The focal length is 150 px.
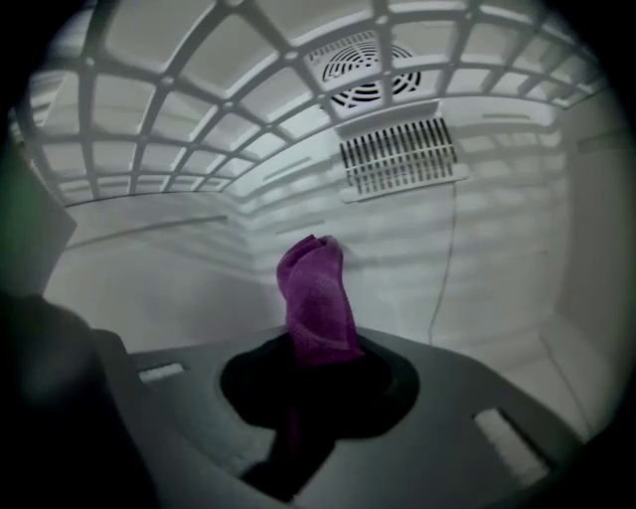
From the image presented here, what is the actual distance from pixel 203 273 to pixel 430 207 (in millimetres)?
189

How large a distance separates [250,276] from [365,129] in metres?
0.17

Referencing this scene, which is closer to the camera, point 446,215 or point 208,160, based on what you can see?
point 446,215

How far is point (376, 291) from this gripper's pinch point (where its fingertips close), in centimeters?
5.9

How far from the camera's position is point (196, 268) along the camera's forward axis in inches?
4.21

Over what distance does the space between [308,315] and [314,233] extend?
0.07 metres

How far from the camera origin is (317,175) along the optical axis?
0.379 ft

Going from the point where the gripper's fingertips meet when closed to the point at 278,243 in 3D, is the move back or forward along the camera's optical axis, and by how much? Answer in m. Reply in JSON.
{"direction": "forward", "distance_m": 0.037}

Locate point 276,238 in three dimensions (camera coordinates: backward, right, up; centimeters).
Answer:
(-14.3, -4.2, 1.4)

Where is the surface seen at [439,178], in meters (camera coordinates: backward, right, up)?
(-0.083, 0.085, 0.053)

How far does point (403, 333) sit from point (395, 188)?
124 mm

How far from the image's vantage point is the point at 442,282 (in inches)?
3.81

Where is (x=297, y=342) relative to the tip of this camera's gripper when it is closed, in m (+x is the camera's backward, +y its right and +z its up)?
(0.028, -0.006, 0.001)

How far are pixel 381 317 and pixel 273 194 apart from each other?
15.0 cm

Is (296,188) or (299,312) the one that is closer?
(299,312)

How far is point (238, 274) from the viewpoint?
0.14 meters

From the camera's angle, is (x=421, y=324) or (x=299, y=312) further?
(x=421, y=324)

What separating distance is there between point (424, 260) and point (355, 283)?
59mm

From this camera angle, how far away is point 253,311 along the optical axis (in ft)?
0.48

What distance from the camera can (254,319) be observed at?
14.4 centimetres

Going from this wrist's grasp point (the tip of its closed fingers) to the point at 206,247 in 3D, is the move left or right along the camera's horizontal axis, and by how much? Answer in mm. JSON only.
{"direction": "left", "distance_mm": 99}

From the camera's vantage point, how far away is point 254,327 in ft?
0.46

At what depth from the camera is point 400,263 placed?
10.8 centimetres

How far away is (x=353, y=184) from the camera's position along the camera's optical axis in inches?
4.24

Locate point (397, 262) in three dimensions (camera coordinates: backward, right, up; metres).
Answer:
(-0.109, 0.060, -0.008)
